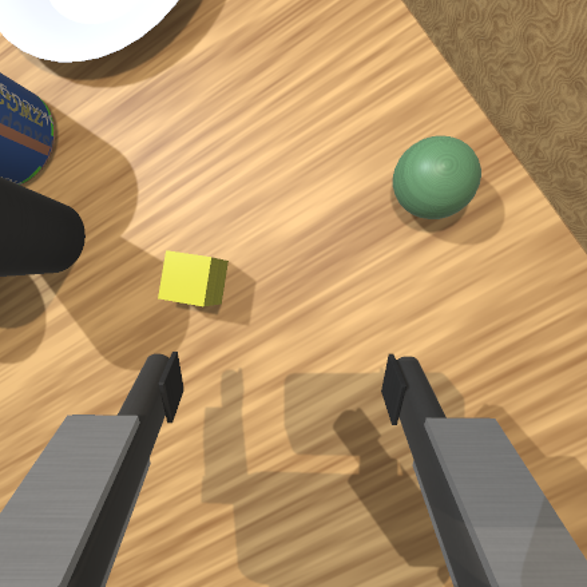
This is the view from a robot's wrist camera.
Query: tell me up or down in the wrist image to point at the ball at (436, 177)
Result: To point right at the ball at (436, 177), the image-frame shift for the gripper is up.
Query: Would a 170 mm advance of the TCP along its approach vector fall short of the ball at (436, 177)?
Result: no
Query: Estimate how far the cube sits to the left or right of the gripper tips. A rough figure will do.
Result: To line the gripper up with the cube, it needs to move 52 mm to the left.
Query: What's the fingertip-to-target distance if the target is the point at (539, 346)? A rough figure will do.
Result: Distance from the claw tips to the point at (539, 346) is estimated at 153 mm.
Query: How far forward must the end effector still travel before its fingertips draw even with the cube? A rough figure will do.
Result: The fingertips would draw even with the cube after a forward move of 75 mm.
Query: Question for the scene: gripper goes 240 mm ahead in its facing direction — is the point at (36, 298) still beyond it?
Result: no
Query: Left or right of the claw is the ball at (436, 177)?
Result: The side of the gripper that the ball at (436, 177) is on is the right.
